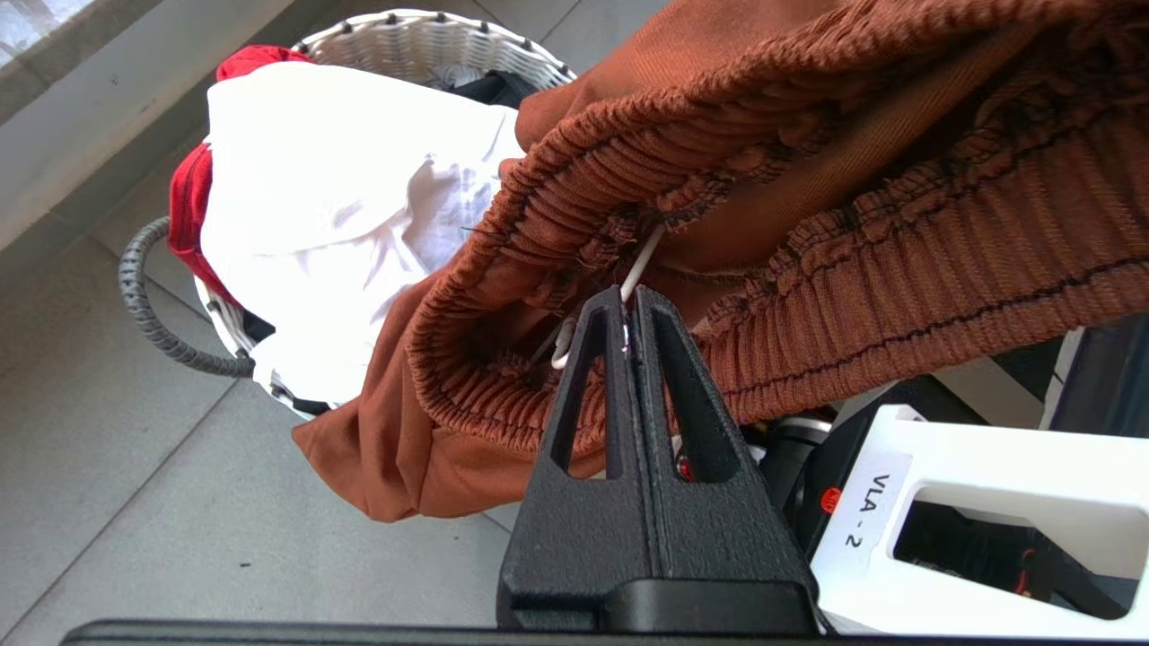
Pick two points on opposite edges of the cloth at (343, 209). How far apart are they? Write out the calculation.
Actual span: about 24.7 cm
Endpoints: (296, 397), (377, 75)
Apparent span = sqrt((377 - 296)^2 + (397 - 75)^2) = 332 px
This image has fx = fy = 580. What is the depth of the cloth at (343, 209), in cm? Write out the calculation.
Depth = focal length * actual span / apparent span = 580 * 24.7 / 332 = 43.2 cm
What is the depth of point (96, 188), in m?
0.696
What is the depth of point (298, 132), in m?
0.387
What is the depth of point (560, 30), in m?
1.005
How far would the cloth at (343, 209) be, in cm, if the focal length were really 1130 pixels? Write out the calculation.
Depth = focal length * actual span / apparent span = 1130 * 24.7 / 332 = 84.1 cm
